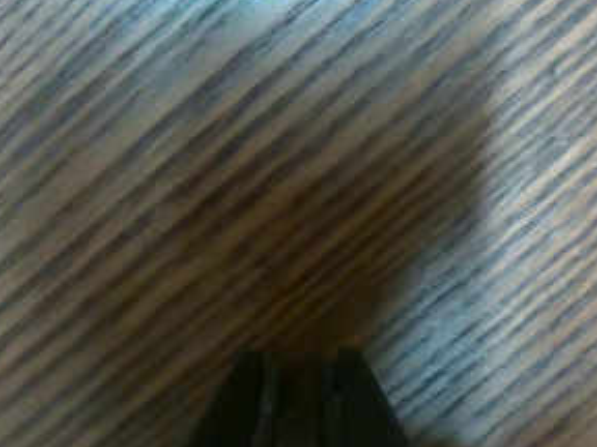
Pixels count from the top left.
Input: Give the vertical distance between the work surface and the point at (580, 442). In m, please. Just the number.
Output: 0.000
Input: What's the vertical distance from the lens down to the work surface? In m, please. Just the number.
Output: 0.093
